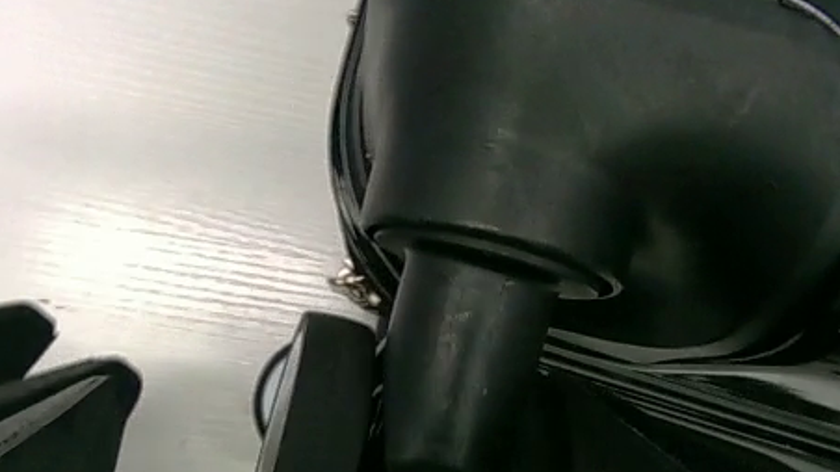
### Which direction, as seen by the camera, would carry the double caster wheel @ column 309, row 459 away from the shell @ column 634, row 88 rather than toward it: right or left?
left

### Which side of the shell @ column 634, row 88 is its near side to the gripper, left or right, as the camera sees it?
left

